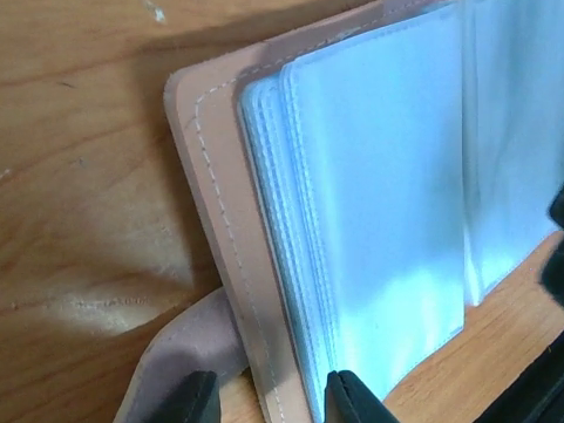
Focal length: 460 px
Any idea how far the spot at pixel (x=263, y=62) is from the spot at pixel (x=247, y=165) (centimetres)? 1.9 centimetres.
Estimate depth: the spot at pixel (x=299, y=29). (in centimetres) 9.2 centimetres.
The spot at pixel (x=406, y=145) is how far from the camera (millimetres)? 108 millimetres.
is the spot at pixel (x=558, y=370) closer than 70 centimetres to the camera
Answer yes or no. Yes.
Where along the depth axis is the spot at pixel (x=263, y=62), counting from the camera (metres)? 0.084 metres.
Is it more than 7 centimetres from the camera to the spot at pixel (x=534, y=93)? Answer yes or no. Yes.
